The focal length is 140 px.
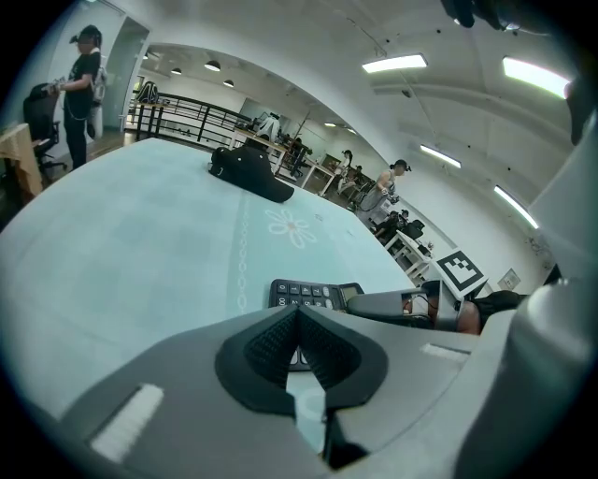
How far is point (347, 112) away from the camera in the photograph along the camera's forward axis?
9.332ft

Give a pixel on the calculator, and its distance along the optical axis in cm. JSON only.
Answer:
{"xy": [305, 293], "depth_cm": 20.1}

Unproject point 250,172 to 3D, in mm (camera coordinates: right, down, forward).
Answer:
(-141, -190, 381)

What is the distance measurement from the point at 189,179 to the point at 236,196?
0.446ft

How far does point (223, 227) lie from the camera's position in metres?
0.245

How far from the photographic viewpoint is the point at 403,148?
3.837 m

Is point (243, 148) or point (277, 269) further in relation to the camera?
point (243, 148)

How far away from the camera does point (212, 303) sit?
14.5cm

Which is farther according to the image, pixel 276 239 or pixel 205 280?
pixel 276 239

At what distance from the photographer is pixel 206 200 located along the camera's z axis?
10.72 inches

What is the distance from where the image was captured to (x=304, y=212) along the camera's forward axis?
1.602 ft

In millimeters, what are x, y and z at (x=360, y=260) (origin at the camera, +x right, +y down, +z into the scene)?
(199, 76, 434)

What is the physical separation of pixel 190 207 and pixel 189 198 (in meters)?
0.031

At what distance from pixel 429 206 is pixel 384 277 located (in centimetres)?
514.9

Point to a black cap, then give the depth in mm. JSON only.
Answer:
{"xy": [249, 170], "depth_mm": 378}

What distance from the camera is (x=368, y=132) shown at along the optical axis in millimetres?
3315

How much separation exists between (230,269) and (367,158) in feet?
21.707

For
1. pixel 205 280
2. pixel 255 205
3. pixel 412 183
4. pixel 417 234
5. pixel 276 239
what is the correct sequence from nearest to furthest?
pixel 205 280 → pixel 276 239 → pixel 255 205 → pixel 417 234 → pixel 412 183

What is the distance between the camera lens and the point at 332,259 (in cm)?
35.2
